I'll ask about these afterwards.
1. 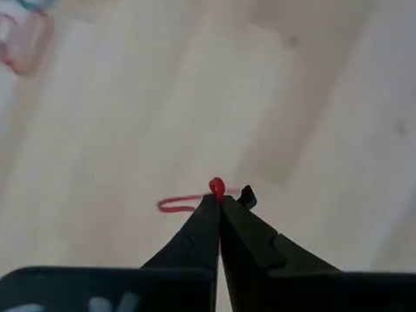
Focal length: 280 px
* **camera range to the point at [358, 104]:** 261mm
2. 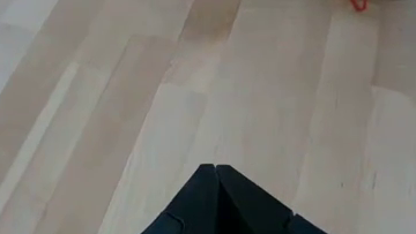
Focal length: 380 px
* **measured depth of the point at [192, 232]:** 66mm
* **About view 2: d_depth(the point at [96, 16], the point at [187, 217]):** 308mm
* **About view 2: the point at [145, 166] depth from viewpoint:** 311mm
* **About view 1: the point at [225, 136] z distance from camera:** 278mm
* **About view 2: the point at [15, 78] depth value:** 342mm
